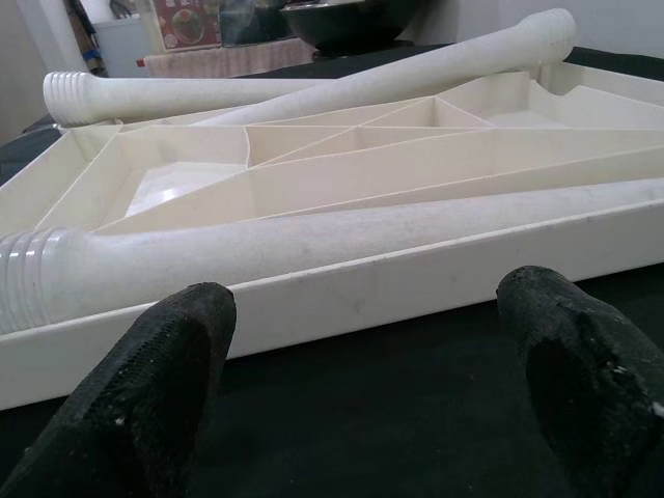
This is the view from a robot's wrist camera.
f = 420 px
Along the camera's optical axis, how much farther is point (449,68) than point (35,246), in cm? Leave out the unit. 24.6
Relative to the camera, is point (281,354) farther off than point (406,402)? yep
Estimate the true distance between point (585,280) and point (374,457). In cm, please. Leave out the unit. 12.3
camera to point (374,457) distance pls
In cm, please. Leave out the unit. 13.1
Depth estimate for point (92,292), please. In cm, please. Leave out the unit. 14.2
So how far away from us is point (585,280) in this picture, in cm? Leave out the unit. 18.5
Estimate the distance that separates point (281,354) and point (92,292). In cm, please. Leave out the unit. 7.2
